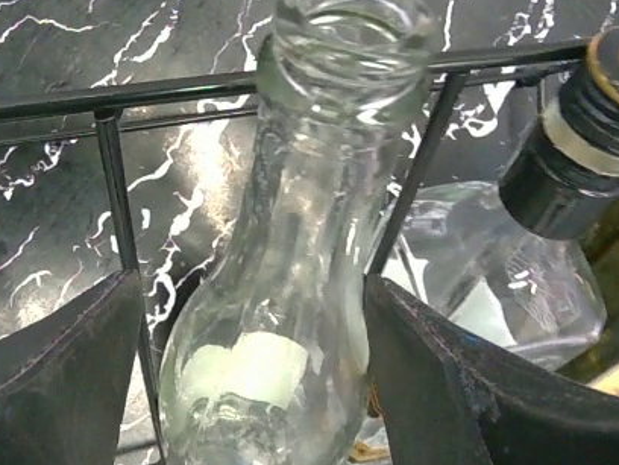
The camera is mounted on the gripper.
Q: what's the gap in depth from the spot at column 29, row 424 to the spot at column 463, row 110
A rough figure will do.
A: 30 cm.
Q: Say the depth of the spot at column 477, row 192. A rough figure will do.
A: 19 cm.
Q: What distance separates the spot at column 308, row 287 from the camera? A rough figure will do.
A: 16 cm.
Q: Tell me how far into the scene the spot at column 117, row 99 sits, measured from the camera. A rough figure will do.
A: 12 cm.
